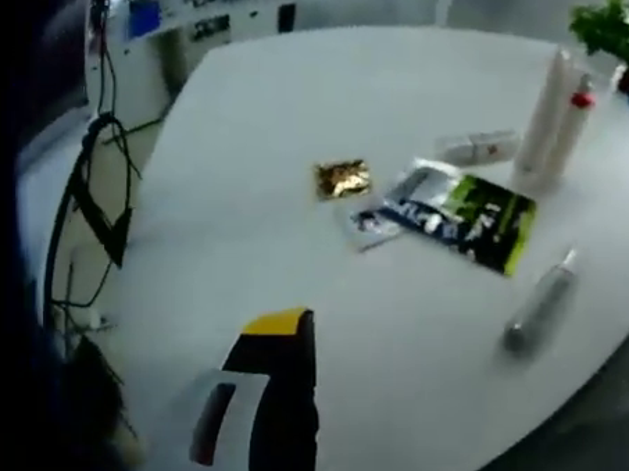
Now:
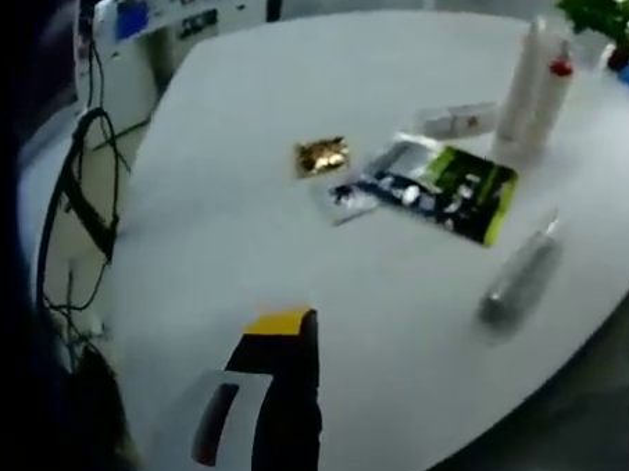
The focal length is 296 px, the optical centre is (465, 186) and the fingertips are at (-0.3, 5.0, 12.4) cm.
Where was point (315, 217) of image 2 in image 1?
[337, 242]
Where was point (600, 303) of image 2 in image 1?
[613, 332]
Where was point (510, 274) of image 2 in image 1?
[530, 305]
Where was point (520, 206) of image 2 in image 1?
[538, 236]
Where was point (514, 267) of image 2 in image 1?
[534, 298]
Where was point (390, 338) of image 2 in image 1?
[413, 365]
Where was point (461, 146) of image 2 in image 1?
[480, 174]
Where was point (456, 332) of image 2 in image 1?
[475, 362]
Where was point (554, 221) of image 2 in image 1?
[571, 252]
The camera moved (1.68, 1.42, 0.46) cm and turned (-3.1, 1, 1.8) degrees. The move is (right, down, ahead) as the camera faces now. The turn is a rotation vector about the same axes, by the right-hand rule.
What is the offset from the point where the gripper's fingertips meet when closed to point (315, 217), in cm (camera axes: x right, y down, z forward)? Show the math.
In image 1: (337, 242)
Lens distortion: too large to triangulate
Estimated depth ≈ 24.6 cm
Right of the camera ≈ -13.8 cm
Down from the camera ≈ 2.9 cm
Offset = (right, down, depth) − fingertips = (-13.8, 2.9, 24.6) − (-0.3, 5.0, 12.4) = (-13.5, -2.1, 12.2) cm
Between the fingers? no
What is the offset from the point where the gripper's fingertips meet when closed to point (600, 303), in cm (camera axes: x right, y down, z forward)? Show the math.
In image 1: (613, 332)
Lens distortion: too large to triangulate
Estimated depth ≈ 23.5 cm
Right of the camera ≈ 12.3 cm
Down from the camera ≈ 10.7 cm
Offset = (right, down, depth) − fingertips = (12.3, 10.7, 23.5) − (-0.3, 5.0, 12.4) = (12.6, 5.7, 11.1) cm
Between the fingers? no
